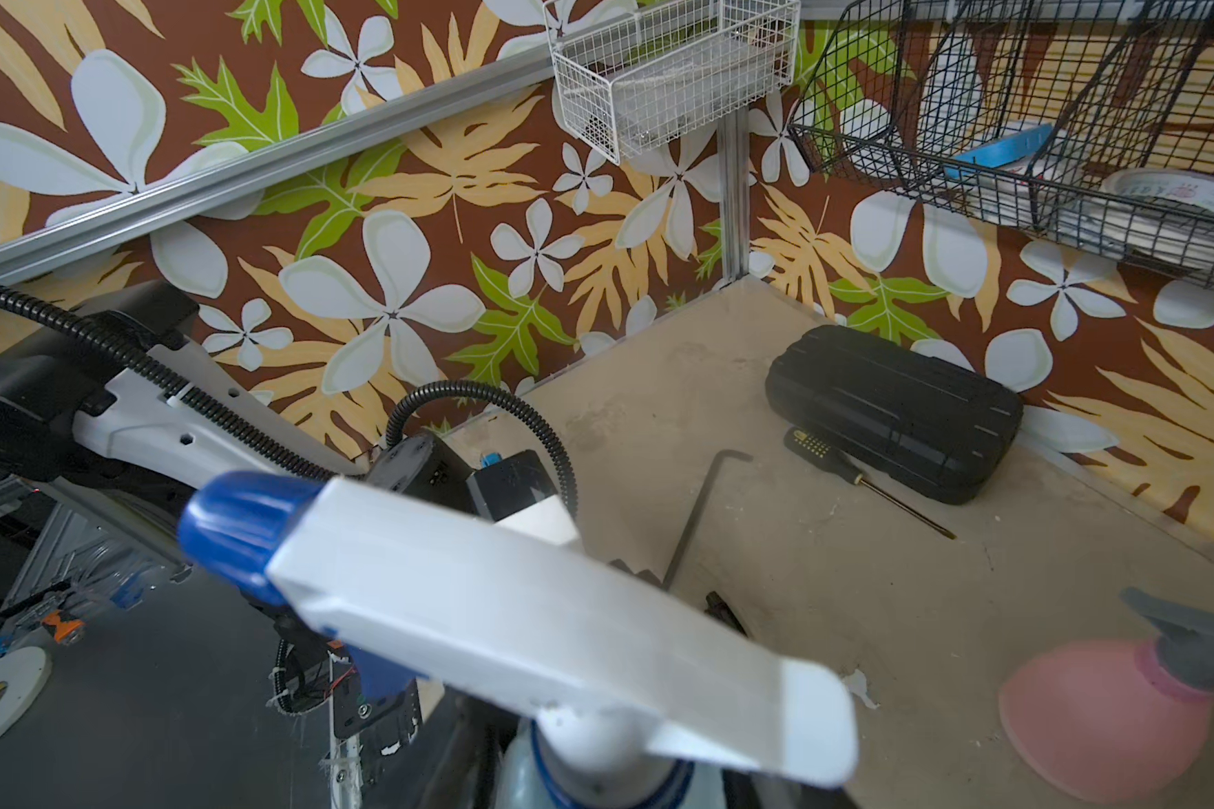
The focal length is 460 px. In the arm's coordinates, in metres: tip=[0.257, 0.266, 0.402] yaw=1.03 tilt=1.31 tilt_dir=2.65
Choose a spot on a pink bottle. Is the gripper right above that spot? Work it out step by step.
Pink bottle: at (1103, 719)
Spot straight below the gripper: (605, 667)
Error right in the image ≈ 0.261 m
Error up in the image ≈ 0.057 m, ignoring height (the point only appears below the landing spot because of the viewpoint)
Image right, in the arm's axes = (cos(yaw), sin(yaw)) = (cos(1.03), sin(1.03)) = (0.515, 0.857)
Image up, in the arm's axes = (-sin(yaw), cos(yaw)) = (-0.857, 0.515)
Move = error right × image right + error up × image up = 0.261 × (0.515, 0.857) + 0.057 × (-0.857, 0.515) = (0.086, 0.253) m
New position = tip + move = (0.257, 0.266) + (0.086, 0.253) = (0.343, 0.519) m
Length of the move = √(0.086² + 0.253²) = 0.267 m
Lined up (within 0.02 m)? 0.267 ≥ 0.02, so no
